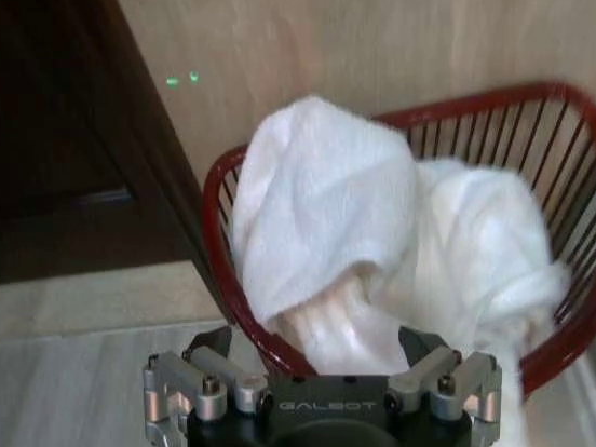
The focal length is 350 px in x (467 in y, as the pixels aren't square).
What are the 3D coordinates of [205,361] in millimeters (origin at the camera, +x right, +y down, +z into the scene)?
(-38, 43, 147)

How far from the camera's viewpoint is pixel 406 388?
127 millimetres

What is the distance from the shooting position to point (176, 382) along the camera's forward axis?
13.7 cm

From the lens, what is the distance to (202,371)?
0.141 meters

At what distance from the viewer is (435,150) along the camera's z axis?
1.309 feet

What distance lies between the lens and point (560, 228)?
435mm

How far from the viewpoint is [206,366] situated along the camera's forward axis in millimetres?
143

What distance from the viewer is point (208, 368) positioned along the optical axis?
14.2cm

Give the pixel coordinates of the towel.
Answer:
(326, 204)

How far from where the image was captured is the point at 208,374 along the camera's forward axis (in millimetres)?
139
